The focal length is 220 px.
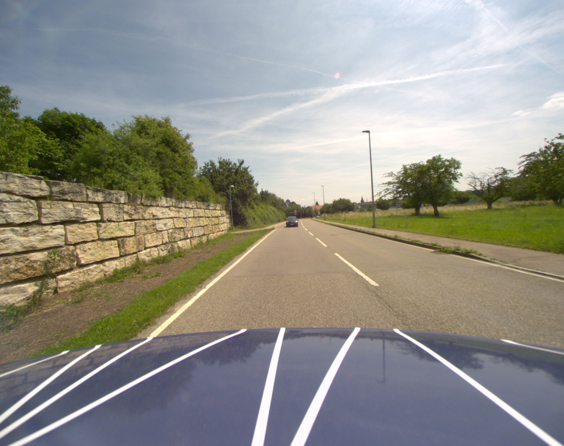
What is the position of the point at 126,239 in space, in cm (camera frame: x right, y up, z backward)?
(-492, -51, -699)

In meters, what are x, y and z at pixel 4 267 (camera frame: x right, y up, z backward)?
(-4.98, -0.80, -4.00)

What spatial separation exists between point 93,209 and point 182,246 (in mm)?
4752

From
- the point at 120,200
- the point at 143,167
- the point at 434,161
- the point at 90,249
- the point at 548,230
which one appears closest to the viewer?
the point at 90,249

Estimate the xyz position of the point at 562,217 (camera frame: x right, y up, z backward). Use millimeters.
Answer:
(23426, 451, -18342)

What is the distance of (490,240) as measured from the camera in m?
8.65

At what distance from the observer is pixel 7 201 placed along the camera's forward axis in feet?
13.6

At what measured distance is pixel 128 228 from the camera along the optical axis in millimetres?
7113

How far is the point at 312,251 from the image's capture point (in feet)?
33.9

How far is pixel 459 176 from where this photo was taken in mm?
24188

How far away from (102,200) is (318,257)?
7.16 meters

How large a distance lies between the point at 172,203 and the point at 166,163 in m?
1.99

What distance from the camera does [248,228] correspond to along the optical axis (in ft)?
87.2

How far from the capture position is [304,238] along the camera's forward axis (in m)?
15.8

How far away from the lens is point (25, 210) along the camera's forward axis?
4.35 metres

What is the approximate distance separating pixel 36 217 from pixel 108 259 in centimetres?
204

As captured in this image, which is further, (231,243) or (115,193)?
(231,243)

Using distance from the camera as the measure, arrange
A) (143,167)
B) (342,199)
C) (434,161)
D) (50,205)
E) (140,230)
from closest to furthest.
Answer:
(50,205) < (140,230) < (143,167) < (434,161) < (342,199)

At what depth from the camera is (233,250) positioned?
35.0 feet

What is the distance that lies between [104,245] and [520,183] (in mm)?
46877

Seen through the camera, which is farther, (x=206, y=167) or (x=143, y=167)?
(x=206, y=167)

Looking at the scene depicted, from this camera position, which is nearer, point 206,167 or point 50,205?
point 50,205

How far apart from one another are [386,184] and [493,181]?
1572 centimetres
